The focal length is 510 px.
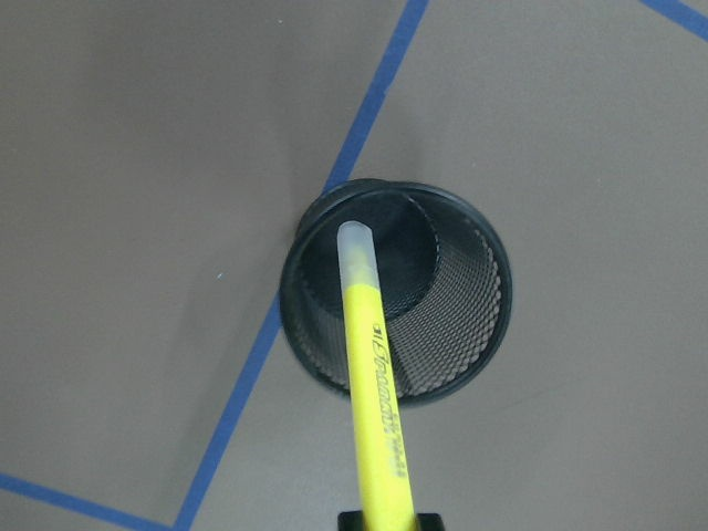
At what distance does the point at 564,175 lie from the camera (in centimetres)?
28.6

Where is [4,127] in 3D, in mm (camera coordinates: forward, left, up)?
(257, 176, 70)

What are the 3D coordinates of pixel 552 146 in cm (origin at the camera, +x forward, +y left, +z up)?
(28.2, -10.9, 6.7)

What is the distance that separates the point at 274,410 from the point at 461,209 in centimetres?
17.5

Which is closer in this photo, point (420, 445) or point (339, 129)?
point (339, 129)

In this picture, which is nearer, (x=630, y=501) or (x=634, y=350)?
(x=634, y=350)

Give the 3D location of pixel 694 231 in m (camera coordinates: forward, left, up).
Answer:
(0.300, -0.199, 0.021)

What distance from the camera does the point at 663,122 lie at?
0.284m

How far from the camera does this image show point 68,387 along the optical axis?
0.947 ft

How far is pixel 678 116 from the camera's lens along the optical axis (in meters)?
0.284

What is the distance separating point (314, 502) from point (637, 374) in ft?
0.706

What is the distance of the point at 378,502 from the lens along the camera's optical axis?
144 mm

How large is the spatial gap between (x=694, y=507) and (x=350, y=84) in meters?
0.354

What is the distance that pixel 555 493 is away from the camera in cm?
33.2

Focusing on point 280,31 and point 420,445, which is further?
point 420,445

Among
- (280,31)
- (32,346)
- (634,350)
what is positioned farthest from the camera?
(634,350)

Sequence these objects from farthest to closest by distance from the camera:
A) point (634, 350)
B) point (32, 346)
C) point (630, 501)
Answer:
point (630, 501), point (634, 350), point (32, 346)

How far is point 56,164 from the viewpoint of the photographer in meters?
0.263

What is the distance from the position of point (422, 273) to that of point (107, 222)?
0.170 m

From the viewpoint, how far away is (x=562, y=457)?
1.069 feet

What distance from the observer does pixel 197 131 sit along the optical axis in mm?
265

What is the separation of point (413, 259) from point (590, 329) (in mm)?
119

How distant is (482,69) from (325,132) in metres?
0.089
